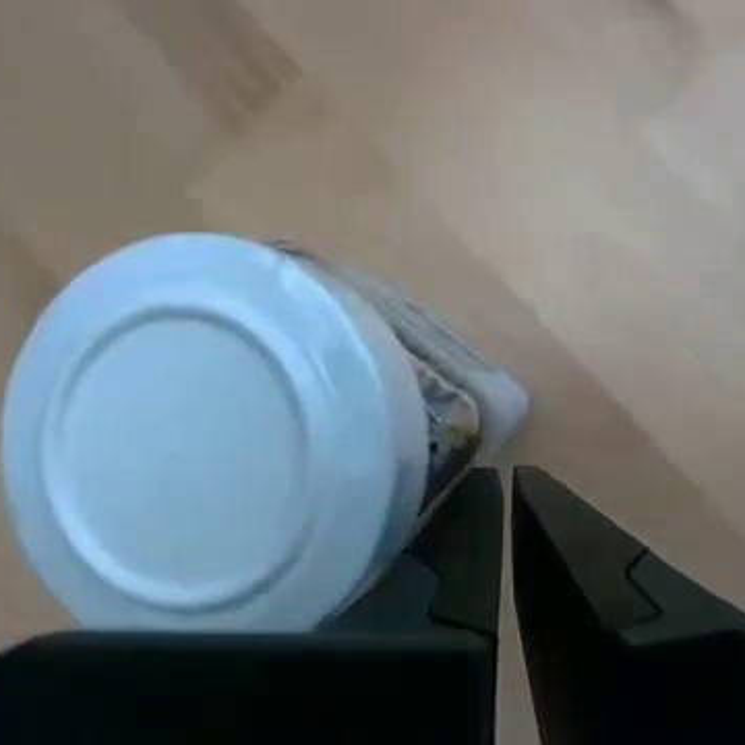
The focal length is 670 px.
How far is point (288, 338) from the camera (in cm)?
6.6
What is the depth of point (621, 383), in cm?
16.0
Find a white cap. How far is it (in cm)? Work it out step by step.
Location: (216, 412)
Endpoints: (3, 432), (425, 432)
Span in pixels = 425 − 3 = 422 px
True span ≈ 4.6 cm
Distance = focal length × true span ÷ span in pixels = 670 × 4.6 ÷ 422 = 7.3 cm
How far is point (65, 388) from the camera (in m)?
0.069
